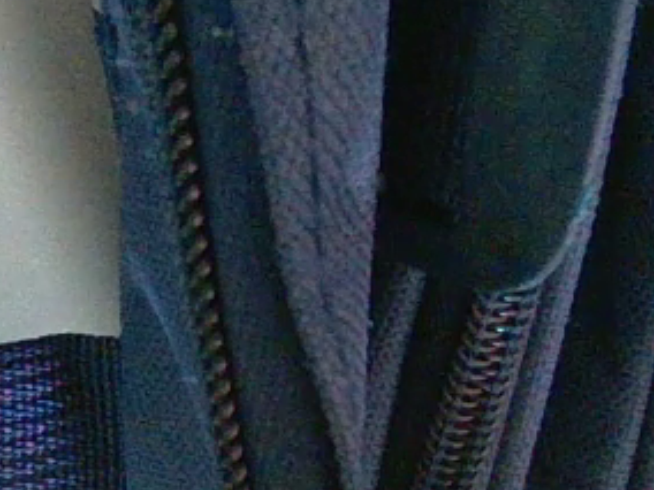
**Estimate the distance that separates the spot at (56, 58) and the spot at (183, 217). Measure in inches. Just the number.**
2.2

**Estimate the distance between the camera and the spot at (339, 192). Measure in inches. Just the number.**
2.7

**How much farther away does the spot at (58, 286) sit than the spot at (344, 134)? Measure in inches. Just the number.**
2.1

**How far does the camera sit from the spot at (56, 58)? Measure in inches. Just the number.**
4.5

**Camera distance of the spot at (523, 339)? Measure in inches. Just the number.**
4.4

